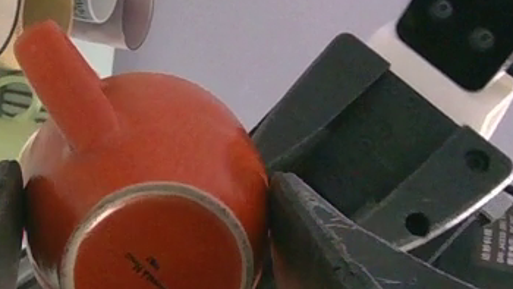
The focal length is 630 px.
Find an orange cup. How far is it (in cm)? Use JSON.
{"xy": [144, 166], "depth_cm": 12.1}
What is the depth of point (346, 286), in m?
0.081
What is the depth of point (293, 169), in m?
0.200
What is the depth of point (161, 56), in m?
0.893
